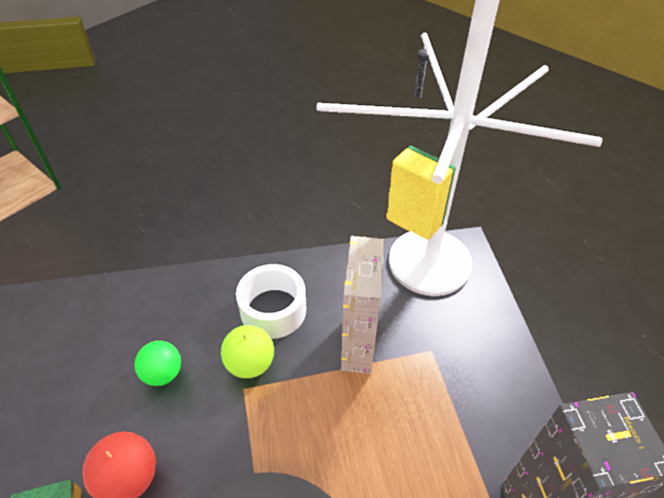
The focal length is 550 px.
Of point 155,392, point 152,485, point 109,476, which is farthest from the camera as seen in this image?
point 155,392

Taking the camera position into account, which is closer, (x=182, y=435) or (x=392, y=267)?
(x=182, y=435)

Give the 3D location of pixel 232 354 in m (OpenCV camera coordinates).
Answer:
(-0.126, 0.133, 0.692)

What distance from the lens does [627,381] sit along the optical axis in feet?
4.782

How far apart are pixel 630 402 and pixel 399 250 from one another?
0.433m

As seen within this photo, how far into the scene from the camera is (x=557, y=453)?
494mm

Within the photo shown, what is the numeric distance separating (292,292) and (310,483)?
0.279 metres

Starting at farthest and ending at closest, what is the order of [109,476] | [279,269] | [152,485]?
1. [279,269]
2. [152,485]
3. [109,476]

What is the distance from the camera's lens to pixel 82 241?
1.775 meters

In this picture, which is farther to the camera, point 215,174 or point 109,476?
point 215,174

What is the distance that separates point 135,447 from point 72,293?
31.4cm

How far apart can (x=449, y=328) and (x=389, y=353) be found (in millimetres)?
98

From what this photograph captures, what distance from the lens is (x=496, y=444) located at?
2.213ft

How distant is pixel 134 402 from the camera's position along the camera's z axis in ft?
2.324

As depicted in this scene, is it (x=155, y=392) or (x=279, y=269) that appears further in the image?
(x=279, y=269)

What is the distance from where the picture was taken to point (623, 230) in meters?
1.813

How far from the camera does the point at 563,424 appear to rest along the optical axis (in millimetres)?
475

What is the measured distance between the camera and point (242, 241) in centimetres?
177.7

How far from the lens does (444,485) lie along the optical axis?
2.100 ft

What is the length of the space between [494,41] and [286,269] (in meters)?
2.249

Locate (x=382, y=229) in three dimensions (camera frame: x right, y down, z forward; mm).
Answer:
(169, -63, 1813)

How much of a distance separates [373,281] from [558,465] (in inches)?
10.00

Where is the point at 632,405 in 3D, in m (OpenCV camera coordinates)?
(0.262, 0.136, 0.477)
